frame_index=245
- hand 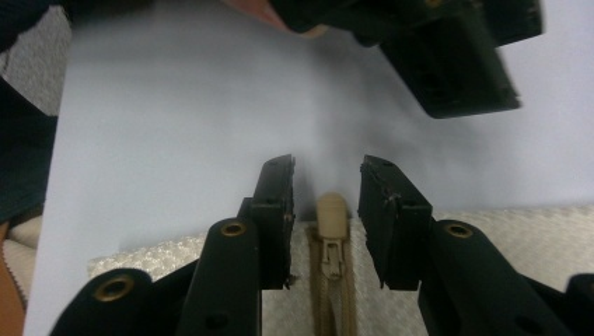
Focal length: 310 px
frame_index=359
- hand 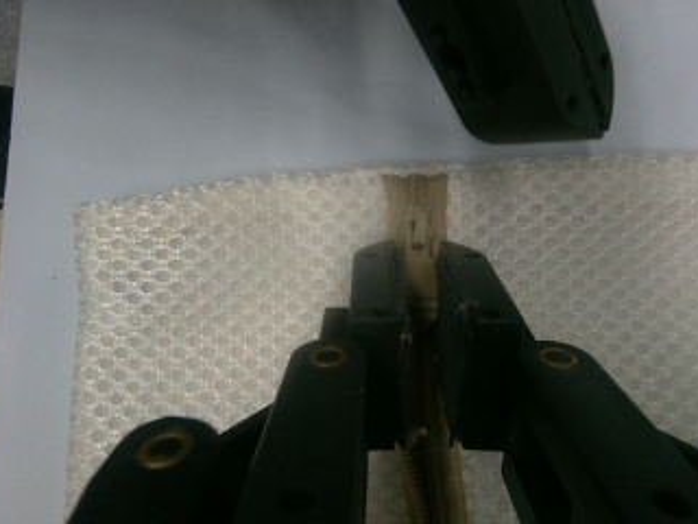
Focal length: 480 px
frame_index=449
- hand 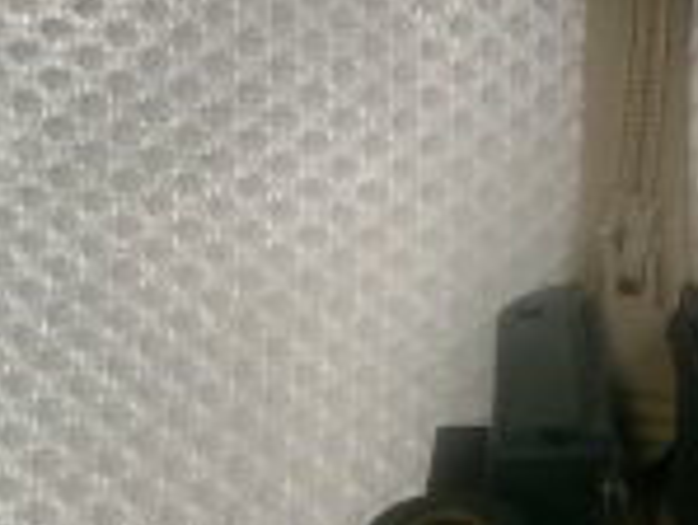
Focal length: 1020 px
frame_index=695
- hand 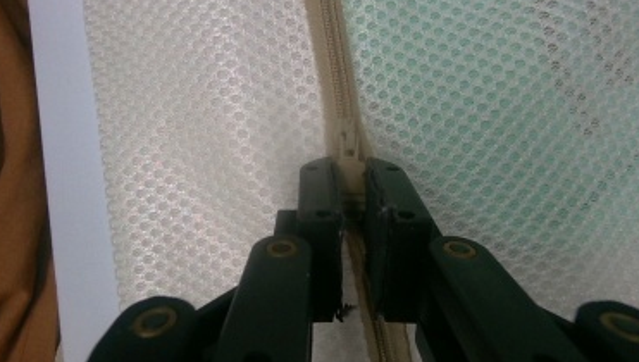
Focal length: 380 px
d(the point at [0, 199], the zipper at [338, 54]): 7.2 inches
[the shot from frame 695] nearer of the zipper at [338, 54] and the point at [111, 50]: the zipper at [338, 54]
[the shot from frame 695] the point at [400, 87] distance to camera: 4.9 inches
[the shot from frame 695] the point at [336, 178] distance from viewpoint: 3.9 inches
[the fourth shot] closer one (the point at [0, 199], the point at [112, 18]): the point at [112, 18]
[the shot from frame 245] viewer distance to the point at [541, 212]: 4.4 inches
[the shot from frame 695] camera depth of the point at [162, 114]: 5.1 inches
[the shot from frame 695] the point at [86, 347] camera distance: 4.9 inches
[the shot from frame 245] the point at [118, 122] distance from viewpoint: 5.0 inches
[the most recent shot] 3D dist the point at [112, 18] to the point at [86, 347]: 4.5 inches
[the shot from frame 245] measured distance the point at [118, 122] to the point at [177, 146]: 1.1 inches
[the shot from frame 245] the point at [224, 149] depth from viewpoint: 4.9 inches
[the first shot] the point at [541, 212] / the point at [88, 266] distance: 6.4 inches
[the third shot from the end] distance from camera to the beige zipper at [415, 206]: 4.0 inches
